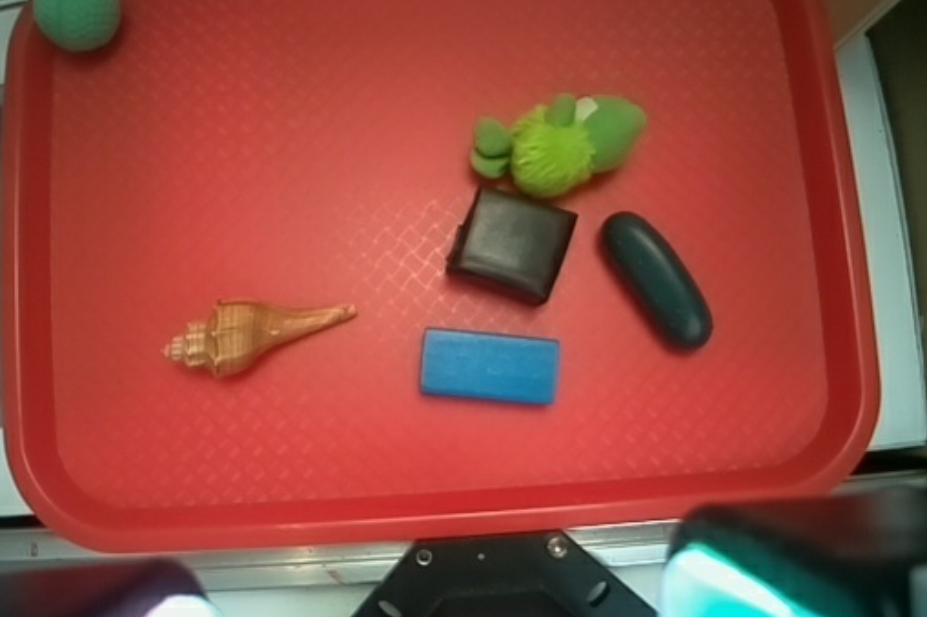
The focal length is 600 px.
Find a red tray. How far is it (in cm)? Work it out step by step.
Pixel: (26, 266)
Endpoints: (0, 245), (862, 245)
Span in pixels = 862 - 0 = 862 px
Actual span: about 40.4 cm
Depth = focal length * actual span / span in pixels = 600 * 40.4 / 862 = 28.1 cm
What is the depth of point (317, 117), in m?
0.28
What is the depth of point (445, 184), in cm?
28.4
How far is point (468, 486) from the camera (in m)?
0.28
